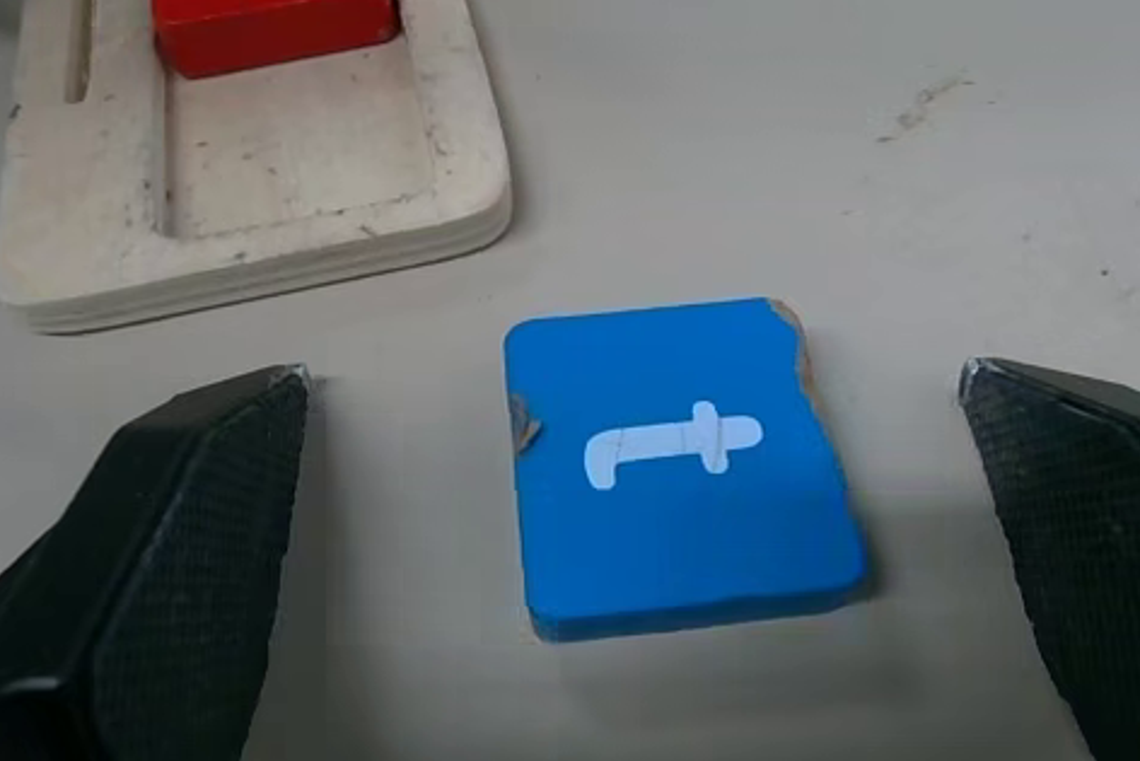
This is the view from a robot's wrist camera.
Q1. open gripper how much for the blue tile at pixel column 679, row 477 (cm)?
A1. 3.0

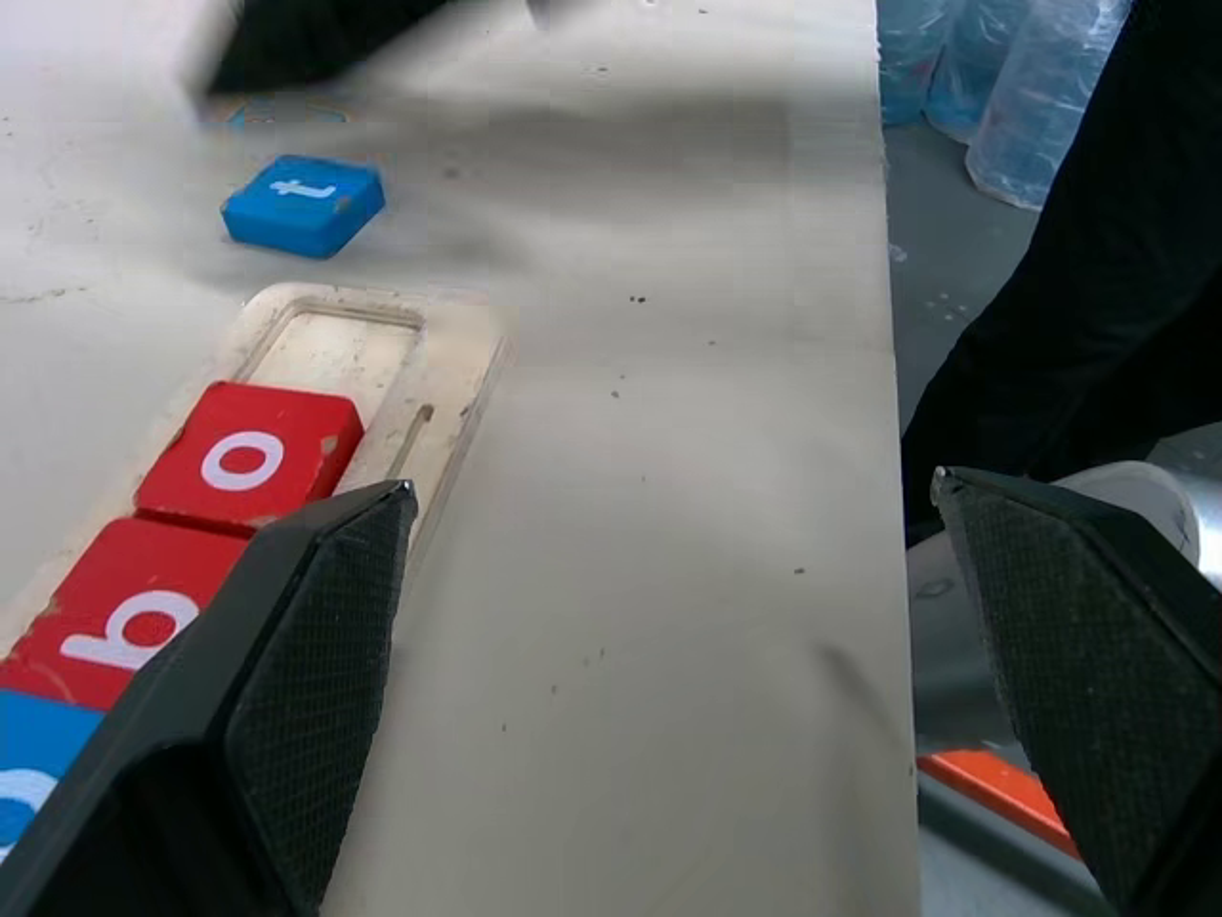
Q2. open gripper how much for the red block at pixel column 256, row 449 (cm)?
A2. 3.2

